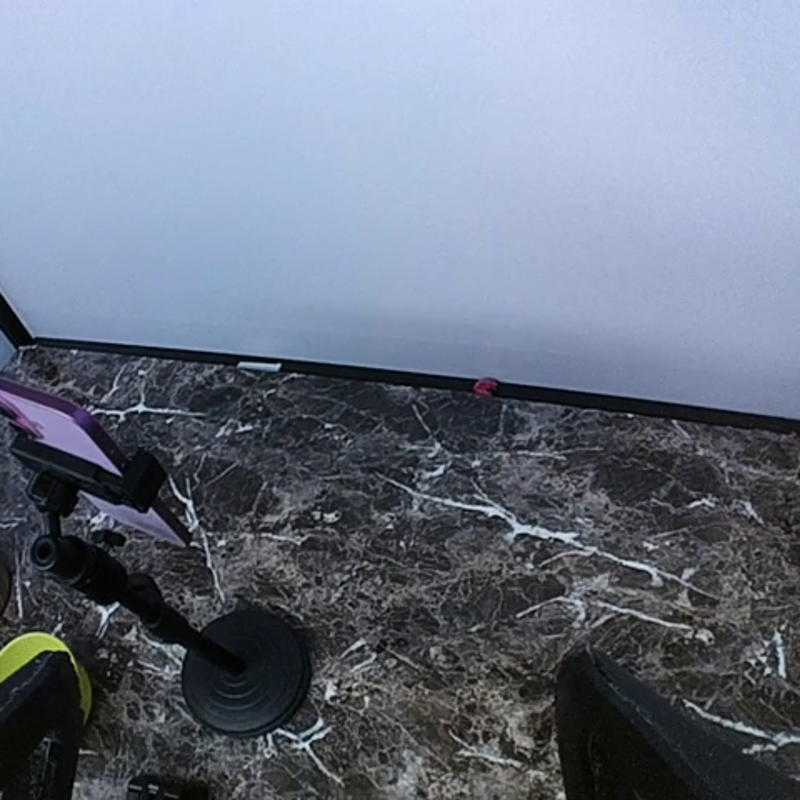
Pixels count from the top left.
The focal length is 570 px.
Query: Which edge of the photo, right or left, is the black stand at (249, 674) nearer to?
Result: left
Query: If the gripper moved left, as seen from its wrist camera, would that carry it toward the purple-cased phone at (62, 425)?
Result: yes
